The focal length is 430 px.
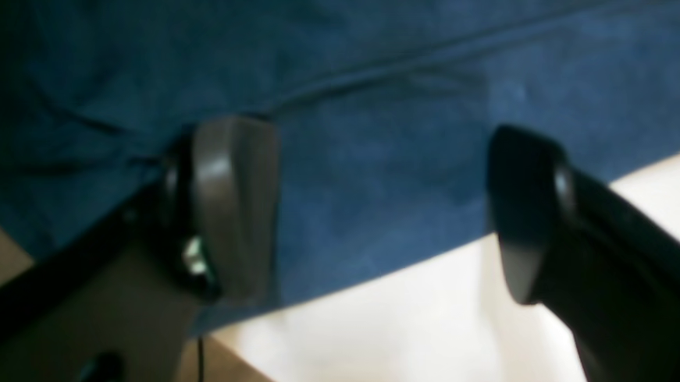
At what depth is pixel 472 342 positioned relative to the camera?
0.467 ft

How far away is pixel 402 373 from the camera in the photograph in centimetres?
14.9

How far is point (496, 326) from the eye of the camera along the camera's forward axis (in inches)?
5.49

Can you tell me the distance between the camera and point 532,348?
0.141m

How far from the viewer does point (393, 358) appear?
5.80 inches

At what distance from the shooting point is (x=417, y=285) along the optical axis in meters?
0.137

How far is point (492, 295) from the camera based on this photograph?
136 millimetres

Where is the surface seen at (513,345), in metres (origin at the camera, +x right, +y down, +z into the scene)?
(0.059, 0.053, 0.141)

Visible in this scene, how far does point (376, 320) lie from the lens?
0.142 metres

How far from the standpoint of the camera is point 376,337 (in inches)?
5.70
